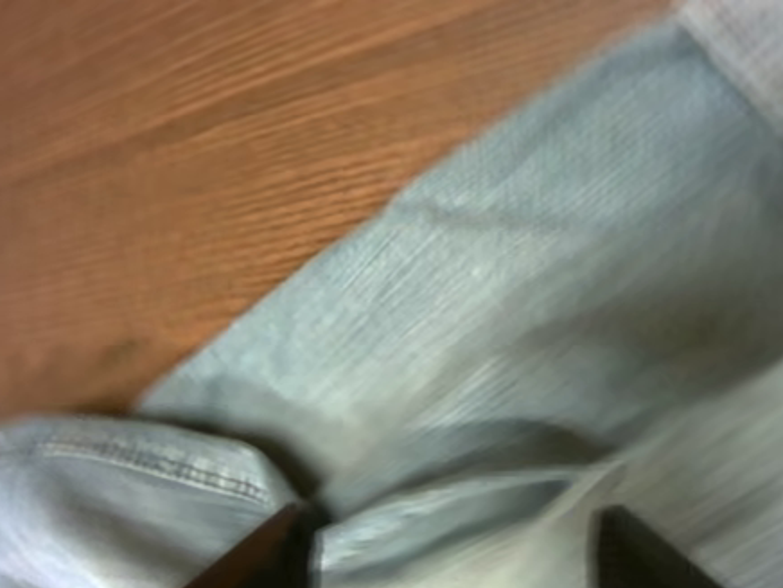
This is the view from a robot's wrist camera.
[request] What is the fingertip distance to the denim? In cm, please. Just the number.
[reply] 12.0
